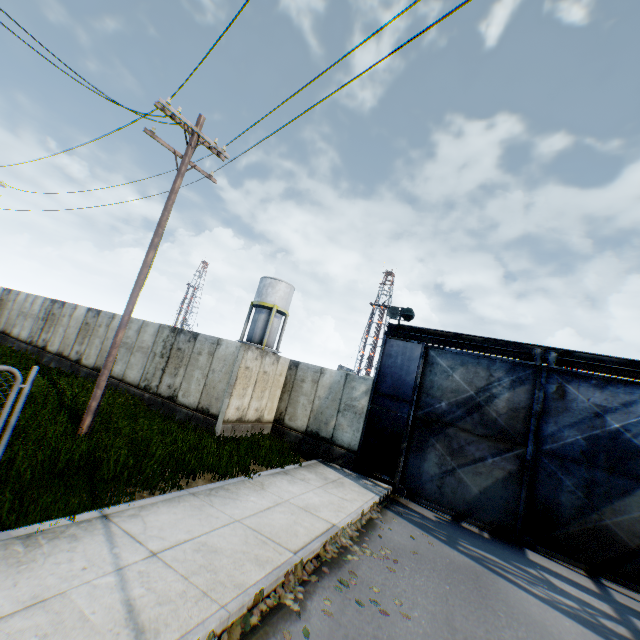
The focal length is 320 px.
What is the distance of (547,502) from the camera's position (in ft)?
32.3

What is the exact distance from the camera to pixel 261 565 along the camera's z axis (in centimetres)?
505

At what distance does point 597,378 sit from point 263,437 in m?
11.7

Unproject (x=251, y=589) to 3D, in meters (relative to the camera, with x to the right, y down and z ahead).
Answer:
(-0.95, 3.75, 4.46)

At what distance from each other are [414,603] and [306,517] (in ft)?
8.61

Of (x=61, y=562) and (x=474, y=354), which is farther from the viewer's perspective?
(x=474, y=354)

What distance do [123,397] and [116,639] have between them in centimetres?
1046

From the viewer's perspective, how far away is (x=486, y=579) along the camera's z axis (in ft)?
23.0

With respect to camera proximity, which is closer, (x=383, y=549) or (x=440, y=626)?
(x=440, y=626)

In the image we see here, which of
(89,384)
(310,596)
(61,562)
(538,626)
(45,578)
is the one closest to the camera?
(45,578)

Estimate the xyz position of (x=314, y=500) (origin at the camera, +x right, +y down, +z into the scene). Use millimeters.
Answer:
(-144, 4715, 8359)

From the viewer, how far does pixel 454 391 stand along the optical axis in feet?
38.5

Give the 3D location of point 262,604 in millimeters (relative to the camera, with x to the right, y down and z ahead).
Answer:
(-804, 3980, 4477)

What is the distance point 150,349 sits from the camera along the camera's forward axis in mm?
14367

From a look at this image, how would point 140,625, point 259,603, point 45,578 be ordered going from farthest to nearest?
point 259,603
point 45,578
point 140,625

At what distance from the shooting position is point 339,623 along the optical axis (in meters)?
4.55

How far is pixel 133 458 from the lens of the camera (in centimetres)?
750

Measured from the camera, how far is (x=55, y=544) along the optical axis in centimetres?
431

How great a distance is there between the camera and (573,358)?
35.4ft

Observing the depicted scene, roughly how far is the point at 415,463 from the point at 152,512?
353 inches

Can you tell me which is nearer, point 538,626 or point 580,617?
point 538,626

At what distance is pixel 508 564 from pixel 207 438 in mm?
9151

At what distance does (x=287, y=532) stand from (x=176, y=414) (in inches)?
317
